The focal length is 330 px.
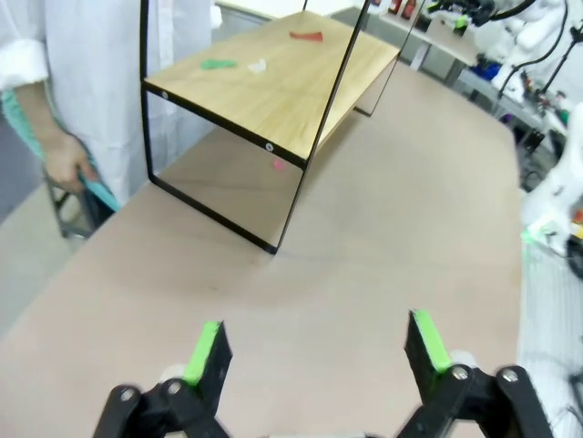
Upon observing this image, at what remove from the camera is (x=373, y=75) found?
1.382ft

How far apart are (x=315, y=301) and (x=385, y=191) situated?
23.9 cm

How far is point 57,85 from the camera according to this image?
42.1 centimetres

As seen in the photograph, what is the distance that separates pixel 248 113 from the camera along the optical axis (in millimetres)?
304

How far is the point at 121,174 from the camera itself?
57.4 cm

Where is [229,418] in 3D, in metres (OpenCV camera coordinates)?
(-0.067, 0.191, 0.286)

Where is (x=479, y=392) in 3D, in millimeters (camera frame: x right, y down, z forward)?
(57, 52, 83)

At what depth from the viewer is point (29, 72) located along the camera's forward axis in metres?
0.35

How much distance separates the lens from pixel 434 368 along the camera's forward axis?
0.317 ft

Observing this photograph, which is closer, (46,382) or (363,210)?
(46,382)

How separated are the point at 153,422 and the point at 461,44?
2293 millimetres

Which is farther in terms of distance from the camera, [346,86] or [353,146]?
[353,146]

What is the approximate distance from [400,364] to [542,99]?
220.8cm

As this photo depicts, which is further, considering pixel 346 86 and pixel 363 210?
pixel 363 210

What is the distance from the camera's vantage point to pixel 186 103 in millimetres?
301

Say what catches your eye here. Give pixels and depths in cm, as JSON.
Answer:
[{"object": "shelf", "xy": [274, 91], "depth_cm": 33.7}]

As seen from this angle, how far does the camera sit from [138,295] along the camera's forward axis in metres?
0.34

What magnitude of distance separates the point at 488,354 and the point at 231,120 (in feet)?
1.47
